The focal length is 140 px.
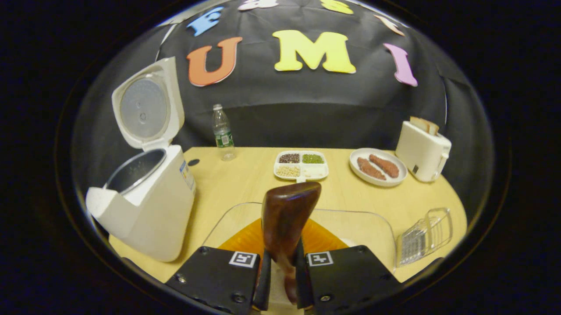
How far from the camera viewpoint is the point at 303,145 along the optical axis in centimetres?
63.8

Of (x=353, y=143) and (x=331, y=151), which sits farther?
(x=353, y=143)

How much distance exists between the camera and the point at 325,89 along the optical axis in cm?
51.0

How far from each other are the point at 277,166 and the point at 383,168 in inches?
13.53

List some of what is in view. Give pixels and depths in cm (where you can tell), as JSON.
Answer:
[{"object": "table", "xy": [245, 183], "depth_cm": 38.1}, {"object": "plastic bottle", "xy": [222, 131], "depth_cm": 44.1}, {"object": "wooden spoon", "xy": [287, 218], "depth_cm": 6.6}, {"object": "toaster", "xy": [423, 151]}, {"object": "open cooker", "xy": [147, 205]}, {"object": "clear ribbed holder", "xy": [425, 236]}]

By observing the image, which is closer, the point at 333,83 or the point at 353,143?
the point at 333,83

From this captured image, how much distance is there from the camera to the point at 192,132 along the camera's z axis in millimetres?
607

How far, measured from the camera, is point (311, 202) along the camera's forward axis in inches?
2.73

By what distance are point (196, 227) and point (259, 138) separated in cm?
48.6

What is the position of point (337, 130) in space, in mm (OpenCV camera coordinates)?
(249, -154, 590)

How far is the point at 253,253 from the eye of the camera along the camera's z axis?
0.230ft

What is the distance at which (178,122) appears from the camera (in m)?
0.243

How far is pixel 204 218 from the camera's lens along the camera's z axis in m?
0.265

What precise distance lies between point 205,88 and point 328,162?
0.641 metres

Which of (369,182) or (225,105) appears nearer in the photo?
(369,182)

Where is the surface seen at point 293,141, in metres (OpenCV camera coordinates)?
(0.054, -0.096, 0.630)

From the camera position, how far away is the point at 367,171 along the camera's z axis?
0.358m

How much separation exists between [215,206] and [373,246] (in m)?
0.357
